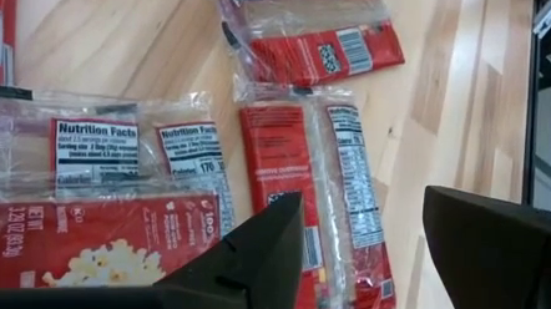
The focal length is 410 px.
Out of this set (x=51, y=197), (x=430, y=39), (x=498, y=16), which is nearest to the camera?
(x=51, y=197)

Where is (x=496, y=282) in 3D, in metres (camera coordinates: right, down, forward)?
(0.037, 0.022, 0.064)

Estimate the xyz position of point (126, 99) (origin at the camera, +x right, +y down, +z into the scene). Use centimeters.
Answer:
(-9.0, -3.4, 25.9)

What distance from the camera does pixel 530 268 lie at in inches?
2.27

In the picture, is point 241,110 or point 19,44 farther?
point 241,110

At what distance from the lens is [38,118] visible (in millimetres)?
230

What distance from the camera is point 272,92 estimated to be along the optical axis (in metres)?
0.293

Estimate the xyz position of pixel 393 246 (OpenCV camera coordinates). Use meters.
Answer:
(0.100, 0.077, 0.334)

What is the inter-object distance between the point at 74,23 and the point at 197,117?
9.0 centimetres

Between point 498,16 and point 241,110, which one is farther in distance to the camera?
point 498,16

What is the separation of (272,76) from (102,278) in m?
0.167

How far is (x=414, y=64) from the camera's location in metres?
0.396

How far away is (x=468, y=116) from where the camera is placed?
42.2 cm

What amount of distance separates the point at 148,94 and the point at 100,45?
0.040m

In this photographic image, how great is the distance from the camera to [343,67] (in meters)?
0.328

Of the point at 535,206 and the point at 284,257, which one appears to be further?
the point at 535,206

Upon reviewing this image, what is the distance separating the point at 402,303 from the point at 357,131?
0.148m

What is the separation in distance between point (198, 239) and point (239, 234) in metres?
0.155

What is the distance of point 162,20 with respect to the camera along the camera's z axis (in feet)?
0.920

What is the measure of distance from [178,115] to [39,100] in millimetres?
75

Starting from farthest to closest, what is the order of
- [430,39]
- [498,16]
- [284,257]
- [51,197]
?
[498,16]
[430,39]
[51,197]
[284,257]

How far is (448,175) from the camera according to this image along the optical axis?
0.384 metres

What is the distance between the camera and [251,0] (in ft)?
0.982
